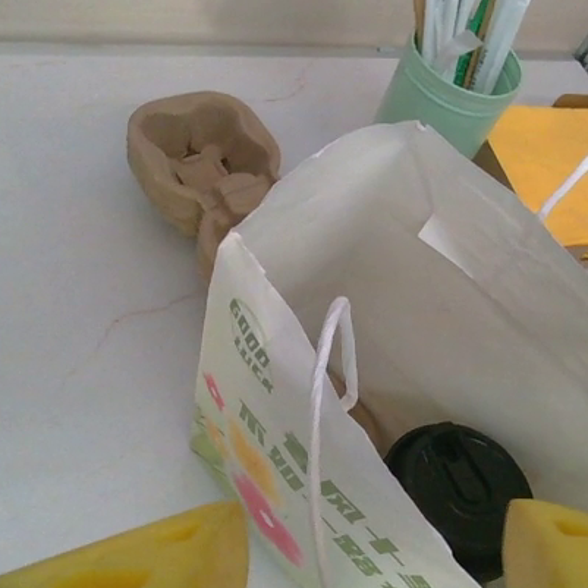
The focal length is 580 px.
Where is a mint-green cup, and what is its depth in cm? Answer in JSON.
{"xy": [418, 96], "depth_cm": 48.0}
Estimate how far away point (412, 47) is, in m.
0.47
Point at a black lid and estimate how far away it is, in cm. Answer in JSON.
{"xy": [455, 471], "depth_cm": 30.7}
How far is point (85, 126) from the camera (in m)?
0.52
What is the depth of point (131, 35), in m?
0.60
